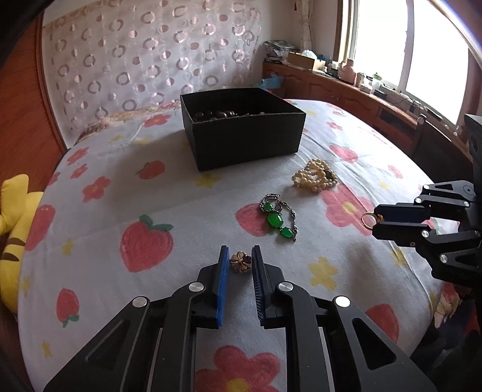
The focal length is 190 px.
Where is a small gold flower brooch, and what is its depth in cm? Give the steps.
Location: (240, 261)
Endpoints: (240, 251), (240, 272)
Size in the image = 272 − 251 = 21 px
Actual size ≈ 1.5 cm
Depth = focal length × actual size ÷ size in the image = 190 × 1.5 ÷ 21 = 13.6 cm
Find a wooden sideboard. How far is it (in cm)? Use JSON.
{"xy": [377, 109], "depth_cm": 90.9}
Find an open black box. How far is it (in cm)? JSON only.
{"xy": [241, 142], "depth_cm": 18.3}
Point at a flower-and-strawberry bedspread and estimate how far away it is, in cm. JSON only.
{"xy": [145, 211], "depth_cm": 15.7}
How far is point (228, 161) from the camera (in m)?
0.196
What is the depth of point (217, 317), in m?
0.065
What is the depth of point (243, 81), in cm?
183.7
